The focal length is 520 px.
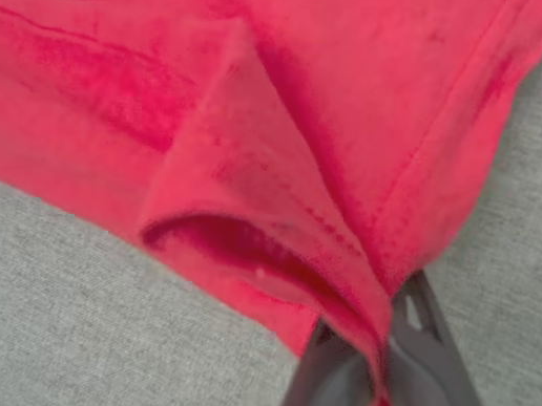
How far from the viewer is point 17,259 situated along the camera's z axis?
0.636 ft

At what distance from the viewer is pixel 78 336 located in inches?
7.27

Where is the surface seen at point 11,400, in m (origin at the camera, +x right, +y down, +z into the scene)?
(-0.091, 0.070, 0.196)

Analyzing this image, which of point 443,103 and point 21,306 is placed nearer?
point 443,103

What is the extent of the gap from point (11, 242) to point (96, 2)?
8.6 cm

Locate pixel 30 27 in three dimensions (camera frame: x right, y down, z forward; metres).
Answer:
(-0.076, -0.056, 0.185)

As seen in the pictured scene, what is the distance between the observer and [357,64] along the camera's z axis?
0.157 metres

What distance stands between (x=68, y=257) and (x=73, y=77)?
0.059 metres

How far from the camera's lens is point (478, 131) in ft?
0.464

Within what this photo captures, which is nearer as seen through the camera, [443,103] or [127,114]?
[443,103]

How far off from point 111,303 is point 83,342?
0.058 feet

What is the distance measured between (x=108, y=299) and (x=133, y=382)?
0.029 m

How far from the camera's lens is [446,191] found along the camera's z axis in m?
0.140

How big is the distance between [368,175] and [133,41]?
3.27 inches

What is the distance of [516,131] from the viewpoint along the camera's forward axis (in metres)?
0.143

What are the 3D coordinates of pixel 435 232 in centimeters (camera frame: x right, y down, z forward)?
(4.6, 0.8, 13.8)

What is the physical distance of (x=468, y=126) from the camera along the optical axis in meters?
0.142

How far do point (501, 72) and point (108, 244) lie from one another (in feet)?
0.445

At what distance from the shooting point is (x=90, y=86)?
0.581 feet

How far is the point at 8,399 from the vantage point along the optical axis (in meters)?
0.197

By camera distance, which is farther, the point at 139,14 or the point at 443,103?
the point at 139,14
